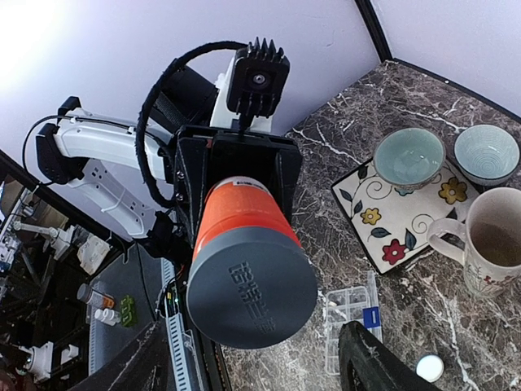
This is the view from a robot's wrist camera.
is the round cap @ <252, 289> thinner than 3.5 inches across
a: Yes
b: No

a: Yes

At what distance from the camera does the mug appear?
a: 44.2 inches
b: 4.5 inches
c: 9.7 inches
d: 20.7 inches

c: 9.7 inches

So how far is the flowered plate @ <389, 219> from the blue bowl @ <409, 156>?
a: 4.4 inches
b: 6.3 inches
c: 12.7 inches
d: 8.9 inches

a: 4.4 inches

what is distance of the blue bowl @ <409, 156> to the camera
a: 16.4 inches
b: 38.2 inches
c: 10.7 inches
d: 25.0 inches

a: 16.4 inches

